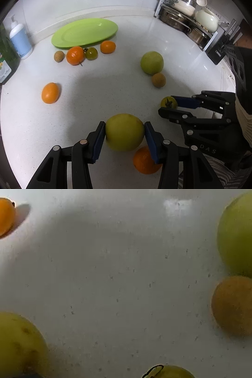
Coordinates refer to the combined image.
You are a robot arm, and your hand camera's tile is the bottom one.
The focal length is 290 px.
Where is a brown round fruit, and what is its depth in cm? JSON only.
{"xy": [239, 305], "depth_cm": 13.0}
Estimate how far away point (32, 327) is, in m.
0.133
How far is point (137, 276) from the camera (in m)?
0.173
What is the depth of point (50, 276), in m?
0.184
